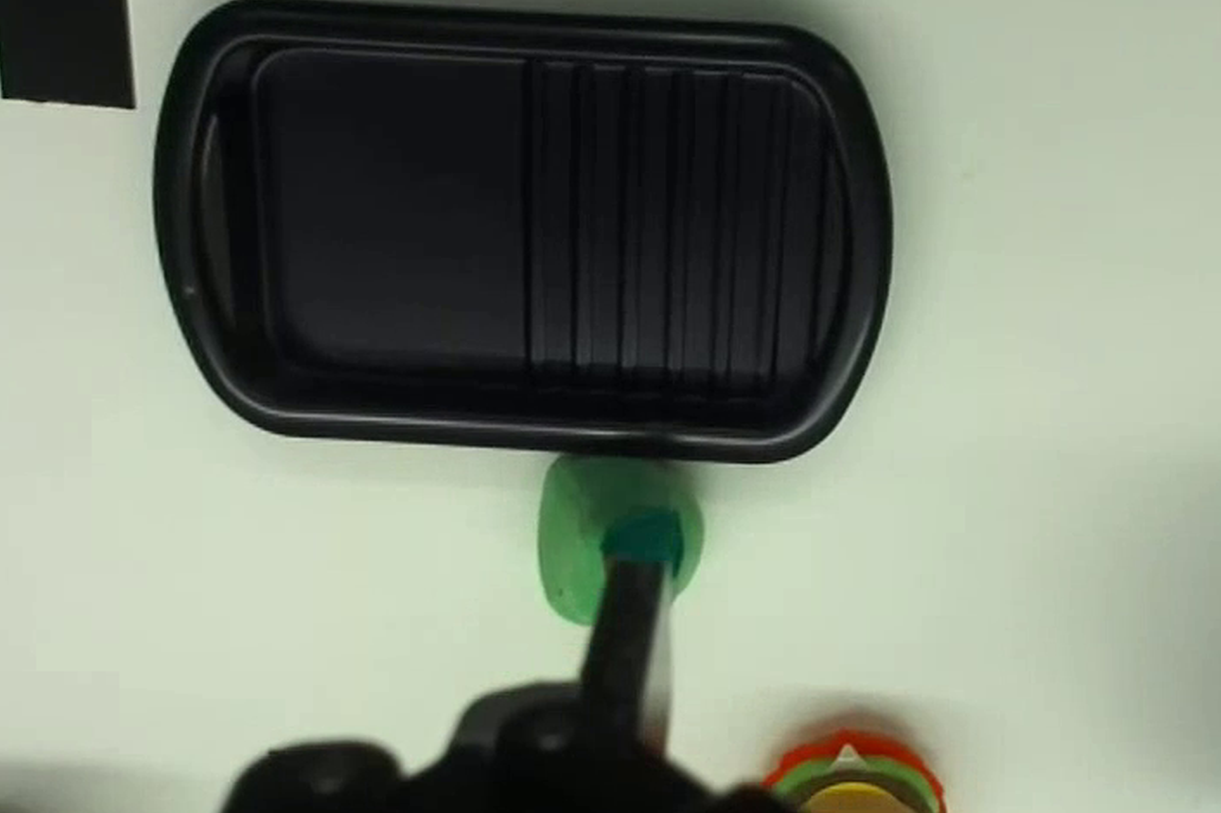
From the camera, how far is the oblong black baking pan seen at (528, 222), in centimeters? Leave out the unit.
46.6
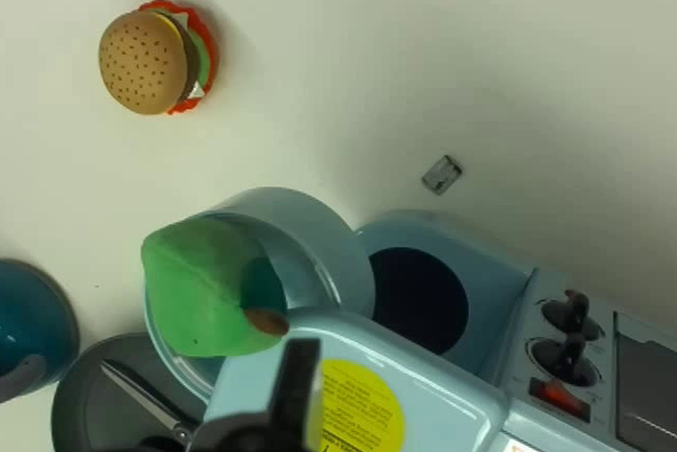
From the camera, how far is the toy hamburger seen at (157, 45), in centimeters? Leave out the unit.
50.5
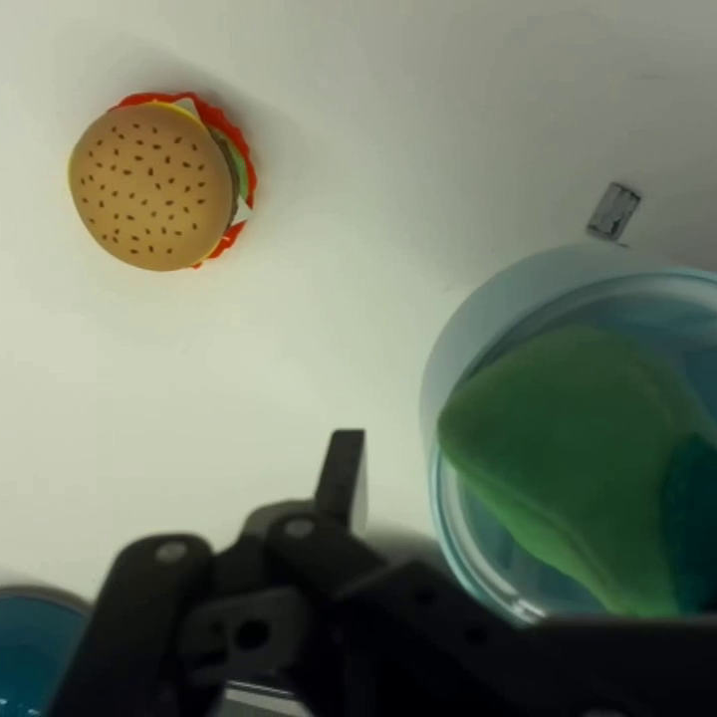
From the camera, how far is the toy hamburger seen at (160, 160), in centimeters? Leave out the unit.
29.1
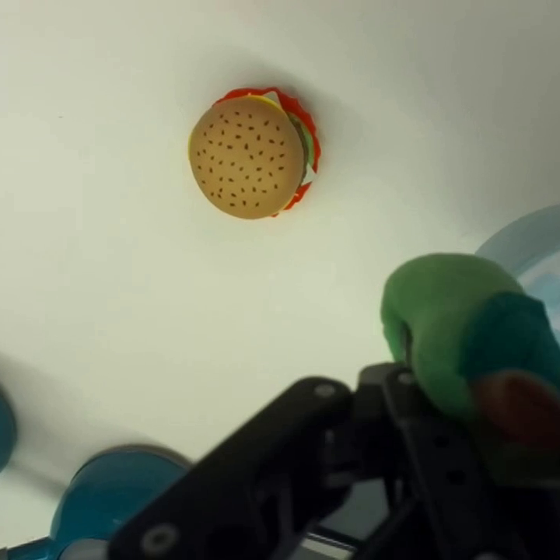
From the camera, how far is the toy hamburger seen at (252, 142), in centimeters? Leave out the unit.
30.9
